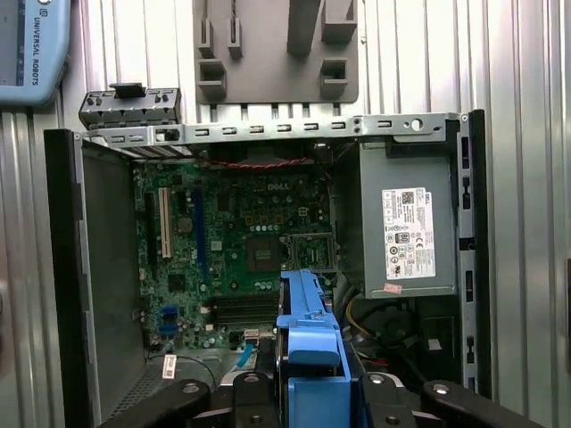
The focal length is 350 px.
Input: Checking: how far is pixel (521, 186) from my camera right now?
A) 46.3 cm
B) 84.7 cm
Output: A
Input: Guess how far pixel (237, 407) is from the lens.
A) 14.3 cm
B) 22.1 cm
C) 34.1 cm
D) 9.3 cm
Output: D
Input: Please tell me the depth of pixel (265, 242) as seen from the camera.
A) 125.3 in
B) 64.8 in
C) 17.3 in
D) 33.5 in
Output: C
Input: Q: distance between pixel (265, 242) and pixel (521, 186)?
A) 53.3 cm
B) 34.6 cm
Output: B
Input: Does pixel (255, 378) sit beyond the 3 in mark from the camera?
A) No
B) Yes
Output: B
